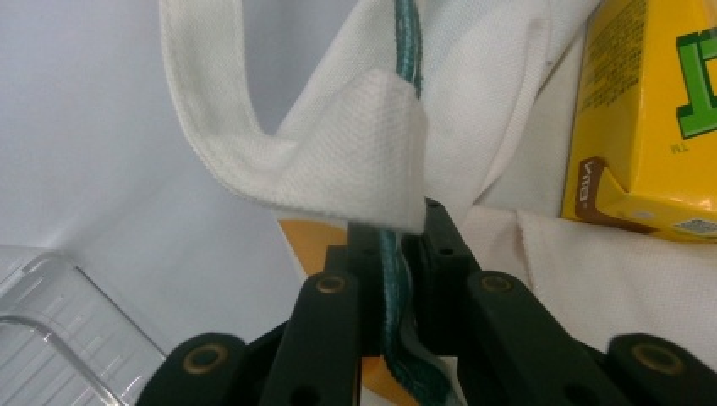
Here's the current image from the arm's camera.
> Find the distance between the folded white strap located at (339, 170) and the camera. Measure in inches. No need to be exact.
2 in.
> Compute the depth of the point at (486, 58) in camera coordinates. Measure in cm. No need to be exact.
9 cm.
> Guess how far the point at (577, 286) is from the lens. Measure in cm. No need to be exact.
12 cm.
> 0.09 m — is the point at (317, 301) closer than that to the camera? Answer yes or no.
Yes.
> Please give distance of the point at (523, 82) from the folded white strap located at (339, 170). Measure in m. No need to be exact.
0.06 m.
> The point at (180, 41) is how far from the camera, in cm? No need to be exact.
9 cm.
